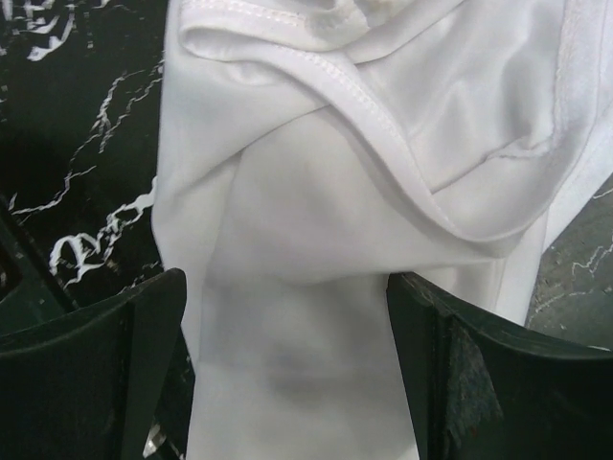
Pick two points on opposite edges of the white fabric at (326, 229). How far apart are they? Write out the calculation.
Real span ≈ 18.6 cm
Edges: (153, 229), (561, 229)
Span in the image = 561 - 153 = 408 px
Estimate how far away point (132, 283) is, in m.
0.208
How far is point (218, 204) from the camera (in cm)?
17.7
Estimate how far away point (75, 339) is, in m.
0.074
